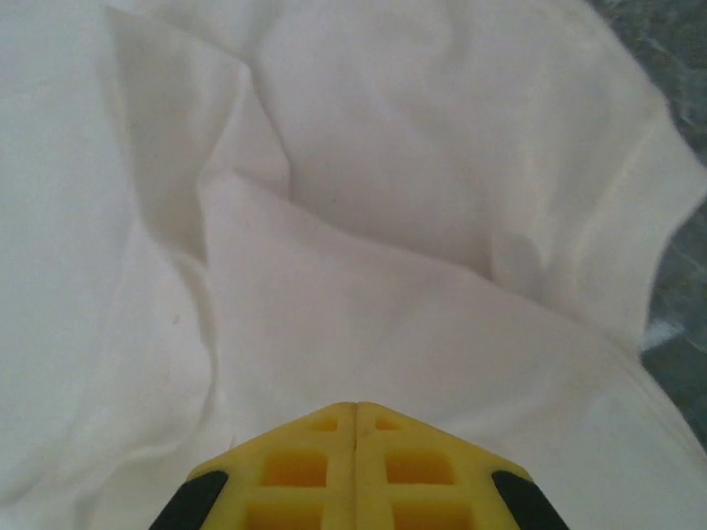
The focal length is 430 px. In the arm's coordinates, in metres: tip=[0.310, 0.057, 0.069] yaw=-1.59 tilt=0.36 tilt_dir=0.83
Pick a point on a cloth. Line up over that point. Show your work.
Cloth: pixel (278, 210)
Spot straight below the gripper: (400, 338)
Offset right in the image ≈ -0.043 m
Offset up in the image ≈ 0.040 m
Image right, in the arm's axes = (cos(yaw), sin(yaw)) = (cos(-1.59), sin(-1.59)) = (-0.019, -1.000)
Image up, in the arm's axes = (-sin(yaw), cos(yaw)) = (1.000, -0.019)
Move = offset right * image right + offset up * image up = -0.043 * (-0.019, -1.000) + 0.040 * (1.000, -0.019) = (0.041, 0.042) m
Goal = tip + move = (0.310, 0.057) + (0.041, 0.042) = (0.351, 0.099) m
Distance to move = sqrt(0.041^2 + 0.042^2) = 0.059 m
Lined up before moving (within 0.02 m)? 0.059 >= 0.02, so no
